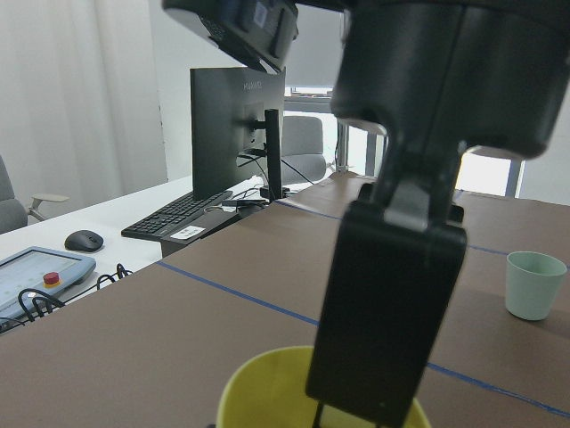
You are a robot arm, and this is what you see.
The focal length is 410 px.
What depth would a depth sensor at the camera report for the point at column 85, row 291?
35.4 inches
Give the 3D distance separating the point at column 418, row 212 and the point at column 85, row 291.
36.4 inches
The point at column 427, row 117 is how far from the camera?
4.9 inches
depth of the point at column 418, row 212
4.9 inches
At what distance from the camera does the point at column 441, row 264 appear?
4.7 inches
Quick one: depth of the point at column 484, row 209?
41.6 inches
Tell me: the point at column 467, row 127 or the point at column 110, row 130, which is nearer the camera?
the point at column 467, row 127
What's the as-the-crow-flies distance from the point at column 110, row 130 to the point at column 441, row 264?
103.6 inches
